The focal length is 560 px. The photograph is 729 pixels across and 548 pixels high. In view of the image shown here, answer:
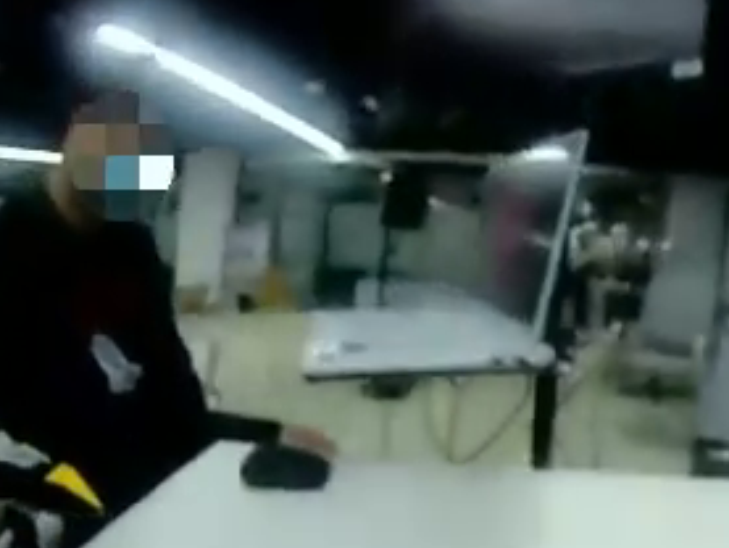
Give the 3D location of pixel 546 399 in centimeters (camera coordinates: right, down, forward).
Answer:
(25.4, 17.6, 74.1)

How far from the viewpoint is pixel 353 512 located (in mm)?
486

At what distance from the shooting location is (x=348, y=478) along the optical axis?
0.57 metres

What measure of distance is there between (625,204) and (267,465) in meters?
4.46

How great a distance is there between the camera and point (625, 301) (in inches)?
148.81

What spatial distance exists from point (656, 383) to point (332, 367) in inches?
126.86

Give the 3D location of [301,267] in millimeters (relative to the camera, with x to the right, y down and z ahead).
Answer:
(-528, -67, 4643)

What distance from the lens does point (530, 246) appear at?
0.64 m

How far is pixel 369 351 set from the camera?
611 mm

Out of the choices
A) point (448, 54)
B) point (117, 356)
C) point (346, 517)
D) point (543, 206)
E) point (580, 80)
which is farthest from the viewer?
point (117, 356)

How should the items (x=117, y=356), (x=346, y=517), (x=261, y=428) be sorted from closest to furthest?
(x=346, y=517)
(x=117, y=356)
(x=261, y=428)

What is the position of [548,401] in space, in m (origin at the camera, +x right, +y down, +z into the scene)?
(0.258, 0.179, 0.740)

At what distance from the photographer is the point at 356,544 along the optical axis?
0.43 metres

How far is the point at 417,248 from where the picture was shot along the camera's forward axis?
167.87 inches

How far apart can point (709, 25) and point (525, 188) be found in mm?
335

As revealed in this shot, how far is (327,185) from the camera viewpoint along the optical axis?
4.71 meters

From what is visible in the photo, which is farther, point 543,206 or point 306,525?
point 543,206

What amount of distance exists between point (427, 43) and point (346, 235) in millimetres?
3800

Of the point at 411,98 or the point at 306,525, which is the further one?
the point at 411,98

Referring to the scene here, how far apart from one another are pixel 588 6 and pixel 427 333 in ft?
1.42

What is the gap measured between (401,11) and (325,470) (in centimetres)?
72.0

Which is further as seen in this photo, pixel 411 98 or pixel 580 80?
pixel 411 98

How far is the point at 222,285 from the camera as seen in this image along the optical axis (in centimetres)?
470.6
